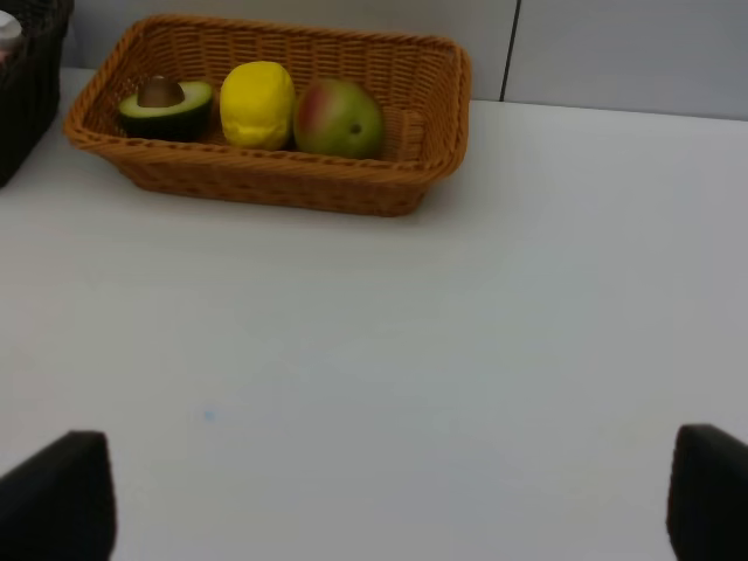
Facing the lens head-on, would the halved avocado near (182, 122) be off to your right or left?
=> Right
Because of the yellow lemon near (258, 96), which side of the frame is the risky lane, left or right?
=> Left
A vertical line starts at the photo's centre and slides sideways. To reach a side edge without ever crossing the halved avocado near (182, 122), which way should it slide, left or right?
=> Right
